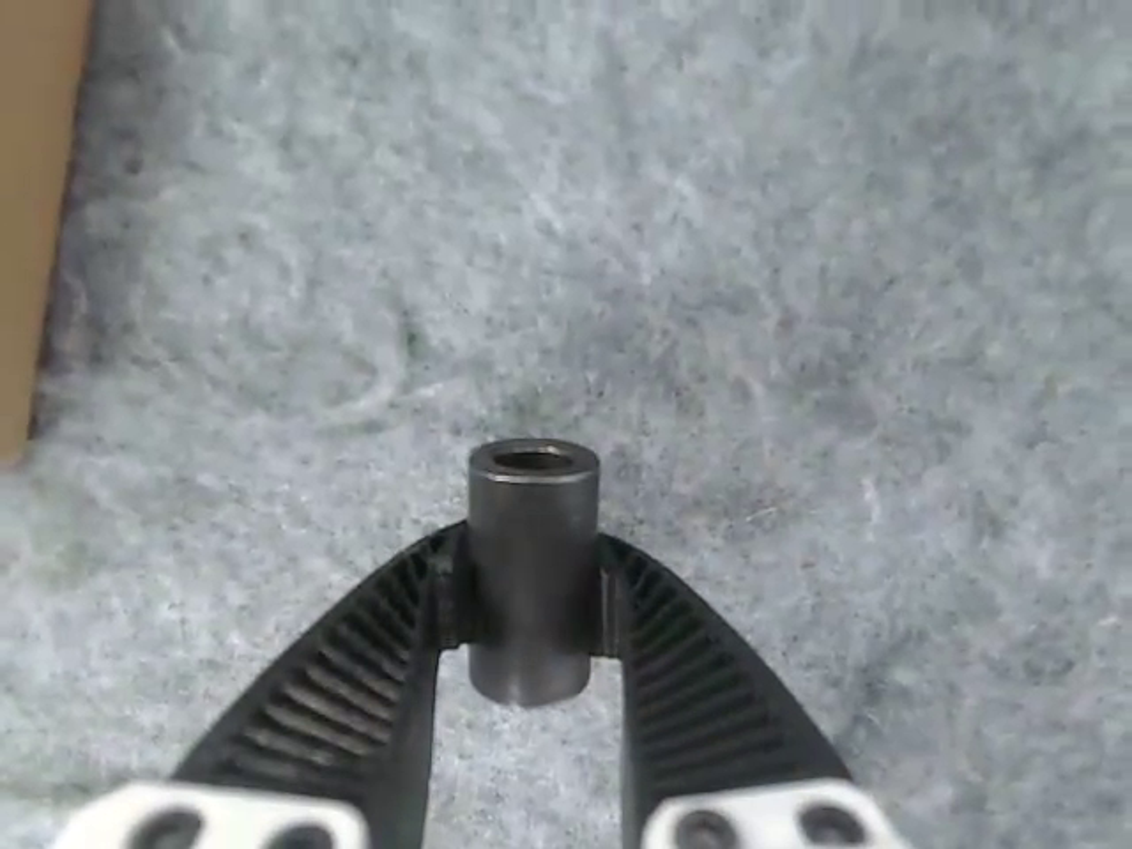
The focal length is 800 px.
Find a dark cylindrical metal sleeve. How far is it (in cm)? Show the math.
Pixel: (533, 487)
Endpoints: (534, 439), (534, 704)
Size in the image = 704 - 439 = 265 px
True size ≈ 3.9 cm
Depth = focal length × true size / size in the image = 800 × 3.9 / 265 = 11.8 cm
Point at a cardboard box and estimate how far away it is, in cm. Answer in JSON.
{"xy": [41, 30], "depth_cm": 11.1}
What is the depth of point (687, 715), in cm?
8.9
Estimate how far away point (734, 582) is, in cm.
14.0
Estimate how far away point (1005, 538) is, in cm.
13.6
